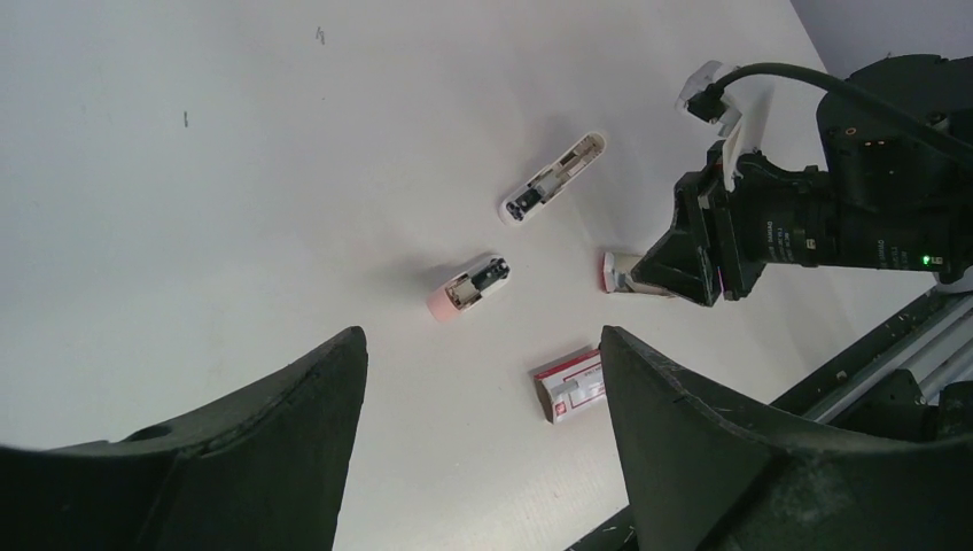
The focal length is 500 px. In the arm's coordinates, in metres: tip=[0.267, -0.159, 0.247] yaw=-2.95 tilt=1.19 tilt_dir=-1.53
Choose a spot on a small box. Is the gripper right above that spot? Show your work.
Small box: at (569, 383)
Going straight down, the gripper lands at: (378, 387)
Error right in the picture ≈ 0.151 m
Error up in the picture ≈ 0.004 m
Picture right, in the arm's axes = (cos(yaw), sin(yaw)) = (cos(-2.95), sin(-2.95)) = (-0.982, -0.190)
Picture up, in the arm's axes = (-sin(yaw), cos(yaw)) = (0.190, -0.982)
Move = error right · picture right + error up · picture up = 0.151 · (-0.982, -0.190) + 0.004 · (0.190, -0.982) = (-0.148, -0.033) m
Target = tip + move = (0.267, -0.159) + (-0.148, -0.033) = (0.119, -0.192) m
Length of the move = √((-0.148)² + (-0.033)²) = 0.152 m
Lined up (within 0.02 m)? 0.152 ≥ 0.02, so no
